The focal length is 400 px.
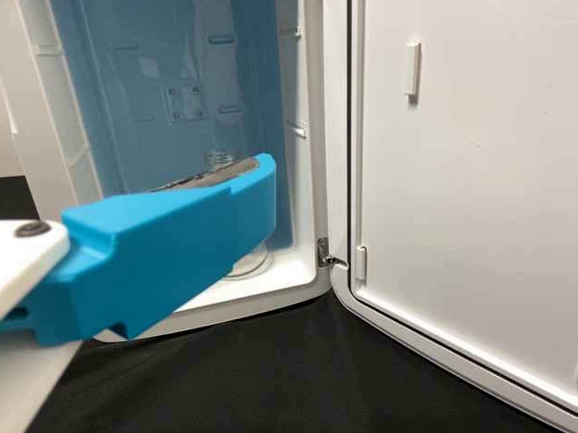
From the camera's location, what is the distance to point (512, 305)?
282 millimetres

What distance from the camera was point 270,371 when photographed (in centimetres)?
35.9

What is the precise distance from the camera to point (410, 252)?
0.337 meters

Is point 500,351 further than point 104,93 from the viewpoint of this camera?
No

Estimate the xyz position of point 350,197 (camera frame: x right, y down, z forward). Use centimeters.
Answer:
(5.7, -1.7, 36.4)

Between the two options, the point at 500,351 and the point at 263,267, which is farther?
the point at 263,267

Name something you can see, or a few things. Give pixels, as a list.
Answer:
- flask [245, 263]

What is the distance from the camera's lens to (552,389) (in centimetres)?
27.5

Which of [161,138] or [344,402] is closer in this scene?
[344,402]

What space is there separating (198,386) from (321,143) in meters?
0.245

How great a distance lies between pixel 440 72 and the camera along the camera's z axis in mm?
273

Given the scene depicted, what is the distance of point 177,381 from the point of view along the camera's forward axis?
359 millimetres

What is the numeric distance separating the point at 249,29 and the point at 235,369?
0.393m

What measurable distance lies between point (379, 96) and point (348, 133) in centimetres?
4.3

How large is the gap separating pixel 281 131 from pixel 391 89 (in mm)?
163

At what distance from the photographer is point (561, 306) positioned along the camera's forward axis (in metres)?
0.257

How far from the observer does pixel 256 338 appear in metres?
0.398

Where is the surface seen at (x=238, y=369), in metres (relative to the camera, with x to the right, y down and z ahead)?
(-0.046, 0.139, 0.365)
